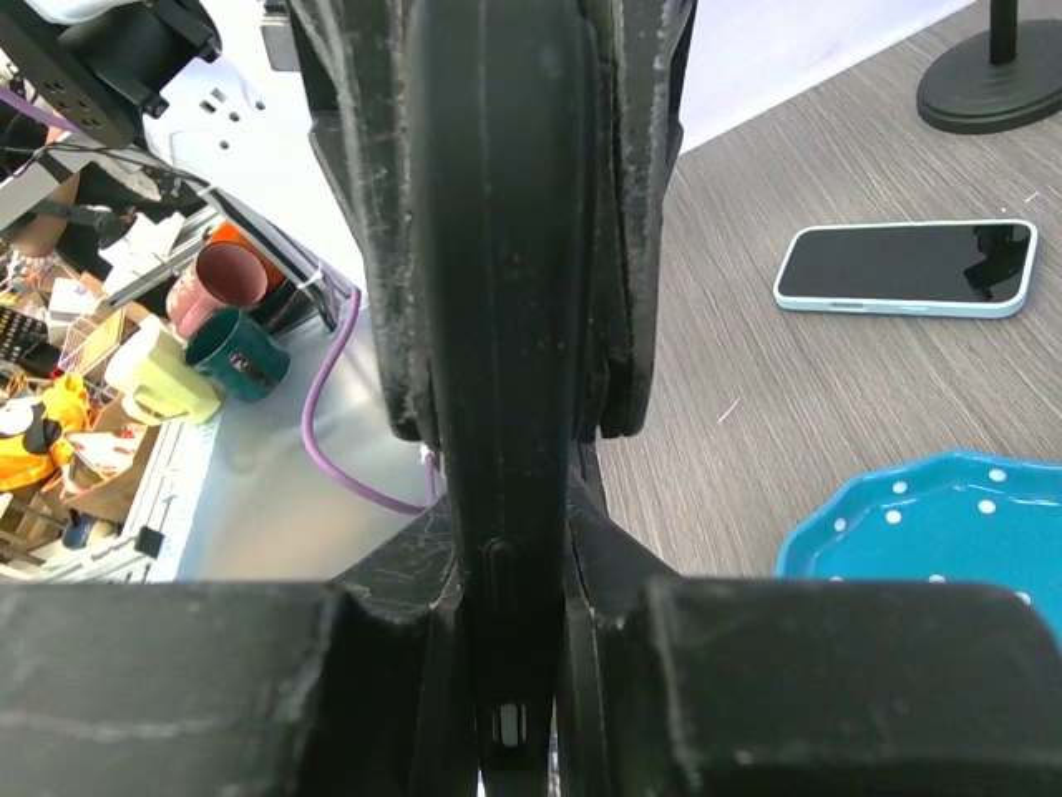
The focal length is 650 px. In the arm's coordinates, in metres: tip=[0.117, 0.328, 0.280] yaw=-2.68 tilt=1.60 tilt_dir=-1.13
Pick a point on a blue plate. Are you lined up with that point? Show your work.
Blue plate: at (956, 515)
Where the gripper would land if lowered vertically: (772, 744)
Offset right in the picture: about 0.119 m
Offset up in the picture: about 0.091 m
Picture right, in the arm's axes = (cos(yaw), sin(yaw)) = (cos(-2.68), sin(-2.68)) = (-0.895, -0.445)
Picture up, in the arm's axes = (-sin(yaw), cos(yaw)) = (0.445, -0.895)
Move = offset right * picture right + offset up * picture up = 0.119 * (-0.895, -0.445) + 0.091 * (0.445, -0.895) = (-0.066, -0.134) m
Target = tip + move = (0.117, 0.328) + (-0.066, -0.134) = (0.051, 0.194) m
Length of the move = sqrt((-0.066)^2 + (-0.134)^2) = 0.149 m
Lined up (within 0.02 m)? 0.149 >= 0.02, so no
